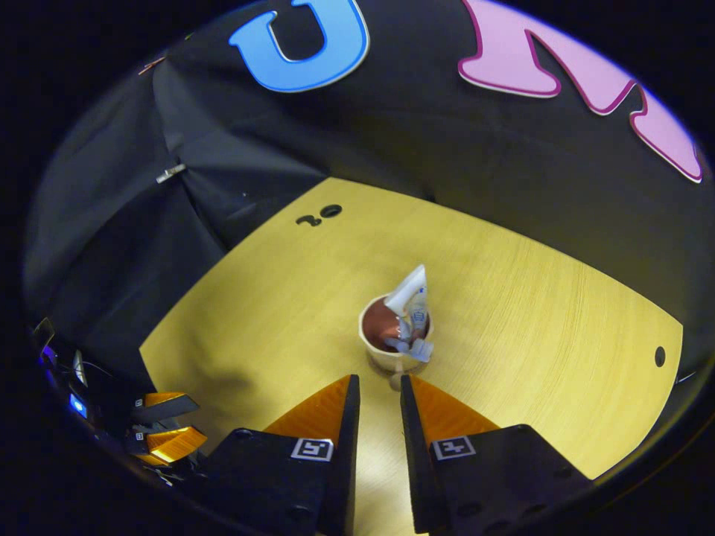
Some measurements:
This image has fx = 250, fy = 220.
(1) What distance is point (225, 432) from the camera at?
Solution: 26 cm.
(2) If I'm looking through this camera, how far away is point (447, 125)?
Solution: 27 cm.
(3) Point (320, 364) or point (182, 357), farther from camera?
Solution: Point (182, 357).
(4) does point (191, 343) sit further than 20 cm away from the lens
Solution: Yes.
